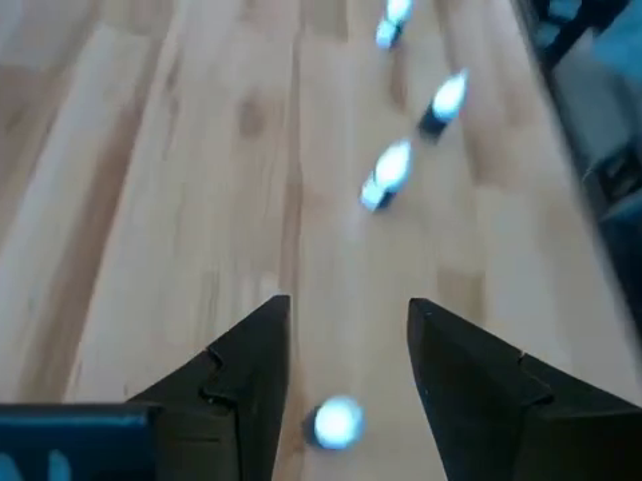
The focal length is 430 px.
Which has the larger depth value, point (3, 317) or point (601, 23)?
point (601, 23)
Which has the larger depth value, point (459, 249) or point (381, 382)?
point (459, 249)
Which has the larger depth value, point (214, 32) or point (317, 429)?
point (214, 32)
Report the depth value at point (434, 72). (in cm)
36.3 cm
